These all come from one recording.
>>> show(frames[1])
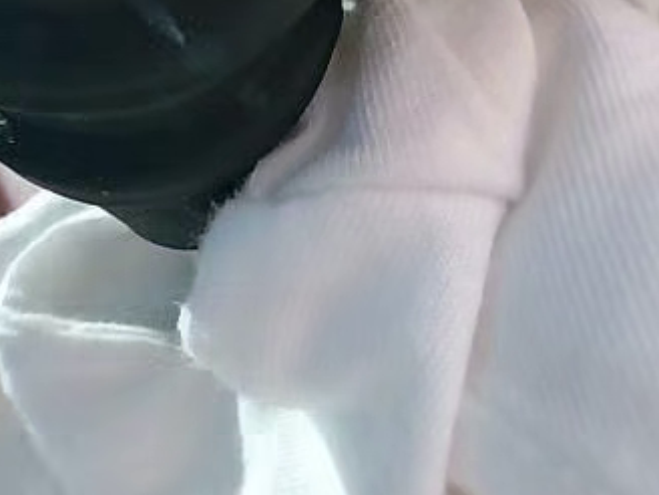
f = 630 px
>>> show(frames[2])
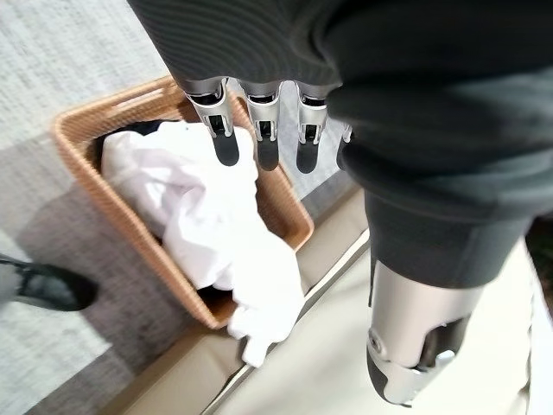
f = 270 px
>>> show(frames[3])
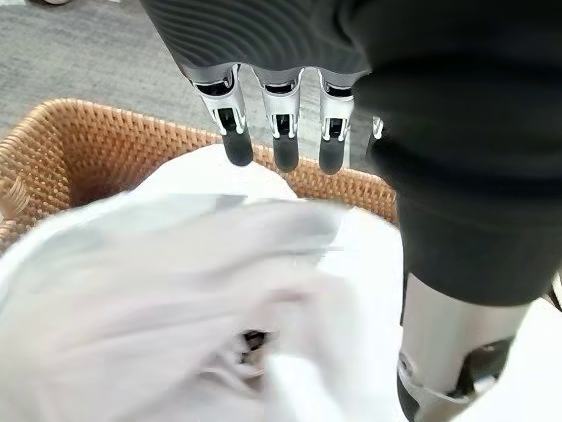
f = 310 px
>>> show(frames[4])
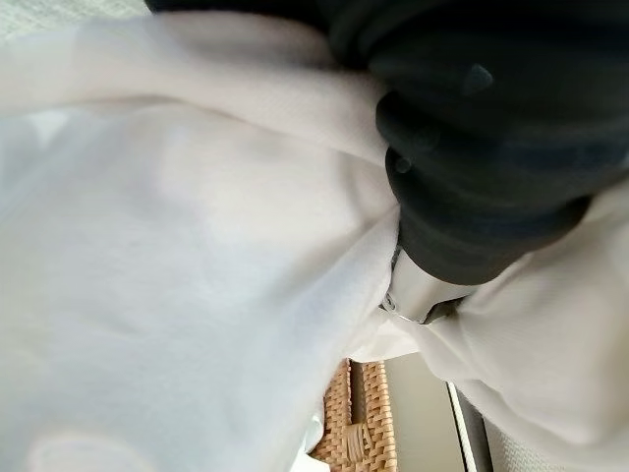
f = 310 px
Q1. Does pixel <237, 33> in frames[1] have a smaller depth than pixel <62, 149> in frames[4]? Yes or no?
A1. Yes.

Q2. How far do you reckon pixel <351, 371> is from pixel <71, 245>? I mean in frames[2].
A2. 559 millimetres.

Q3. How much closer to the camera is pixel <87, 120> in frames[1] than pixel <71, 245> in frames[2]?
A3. 475 millimetres.

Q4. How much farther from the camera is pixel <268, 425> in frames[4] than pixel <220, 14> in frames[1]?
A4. 25 millimetres.

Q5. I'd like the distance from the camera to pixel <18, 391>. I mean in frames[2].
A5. 469 millimetres.

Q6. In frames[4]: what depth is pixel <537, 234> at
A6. 62 millimetres.

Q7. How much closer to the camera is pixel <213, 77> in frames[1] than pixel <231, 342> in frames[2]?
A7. 391 millimetres.

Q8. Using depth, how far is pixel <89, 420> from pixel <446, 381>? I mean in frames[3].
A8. 158 millimetres.

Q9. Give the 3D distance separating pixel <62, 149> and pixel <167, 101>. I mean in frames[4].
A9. 35 millimetres.

